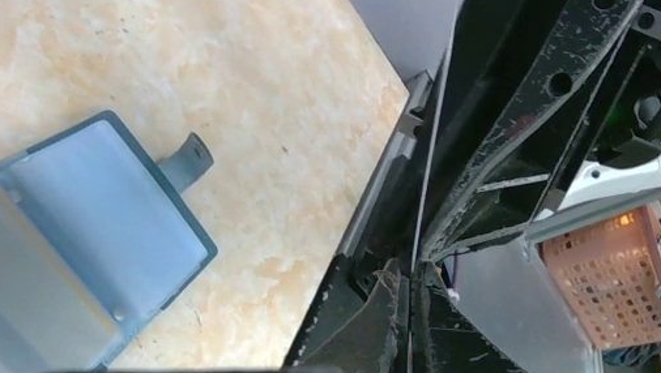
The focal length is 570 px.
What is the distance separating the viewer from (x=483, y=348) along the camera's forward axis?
0.285ft

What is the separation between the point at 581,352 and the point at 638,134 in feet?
2.179

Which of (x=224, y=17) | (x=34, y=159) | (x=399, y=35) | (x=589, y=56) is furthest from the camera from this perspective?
(x=399, y=35)

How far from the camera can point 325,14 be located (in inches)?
23.87

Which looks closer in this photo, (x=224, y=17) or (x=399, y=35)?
(x=224, y=17)

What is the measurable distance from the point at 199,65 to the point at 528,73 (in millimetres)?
283

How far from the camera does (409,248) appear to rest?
0.565 ft

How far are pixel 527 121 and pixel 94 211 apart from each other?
21.9 cm

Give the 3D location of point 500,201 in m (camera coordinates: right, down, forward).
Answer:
(0.067, 0.006, 0.216)

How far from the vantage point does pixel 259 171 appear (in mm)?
424

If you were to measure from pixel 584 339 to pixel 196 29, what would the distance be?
78.9 cm

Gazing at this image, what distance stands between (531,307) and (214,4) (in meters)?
0.561

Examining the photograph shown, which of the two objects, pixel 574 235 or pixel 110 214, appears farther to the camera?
pixel 574 235

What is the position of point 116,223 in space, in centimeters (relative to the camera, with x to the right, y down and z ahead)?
(-10.8, 1.9, 30.7)

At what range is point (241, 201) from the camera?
0.397 m

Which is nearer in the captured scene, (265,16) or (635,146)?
(635,146)

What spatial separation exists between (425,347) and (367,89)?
0.548 metres

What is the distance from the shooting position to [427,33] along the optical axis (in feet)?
2.408

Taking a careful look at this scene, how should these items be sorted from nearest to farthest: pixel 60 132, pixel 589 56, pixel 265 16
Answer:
1. pixel 589 56
2. pixel 60 132
3. pixel 265 16

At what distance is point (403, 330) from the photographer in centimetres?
9.7

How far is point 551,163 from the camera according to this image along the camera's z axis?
21.3cm

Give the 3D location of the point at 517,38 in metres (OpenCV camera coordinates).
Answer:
(0.067, -0.053, 0.195)

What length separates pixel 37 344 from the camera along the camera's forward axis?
0.255m
